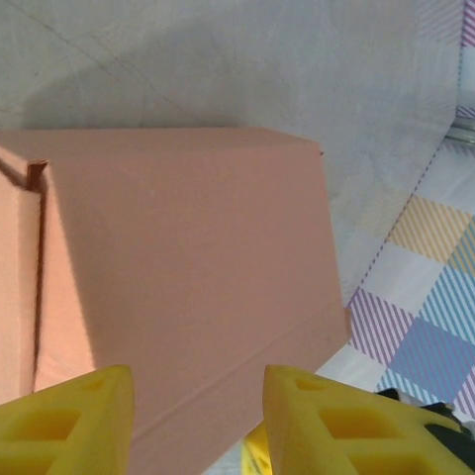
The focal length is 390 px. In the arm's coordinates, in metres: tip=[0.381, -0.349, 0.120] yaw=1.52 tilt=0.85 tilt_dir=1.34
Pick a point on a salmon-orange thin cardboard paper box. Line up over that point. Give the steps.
Salmon-orange thin cardboard paper box: at (168, 252)
Where the gripper would land: (122, 327)
Gap right in the picture: about 0.025 m
Gap up in the picture: about 0.010 m
Picture right, in the arm's axes = (cos(yaw), sin(yaw)) = (cos(1.52), sin(1.52)) = (0.051, 0.999)
Picture up, in the arm's axes = (-sin(yaw), cos(yaw)) = (-0.999, 0.051)
Move = gap right * picture right + gap up * picture up = 0.025 * (0.051, 0.999) + 0.010 * (-0.999, 0.051) = (-0.009, 0.025) m
Goal = tip + move = (0.381, -0.349) + (-0.009, 0.025) = (0.372, -0.324) m
Length of the move = sqrt((-0.009)^2 + 0.025^2) = 0.027 m
Lined up already (within 0.02 m)? 0.027 >= 0.02, so no
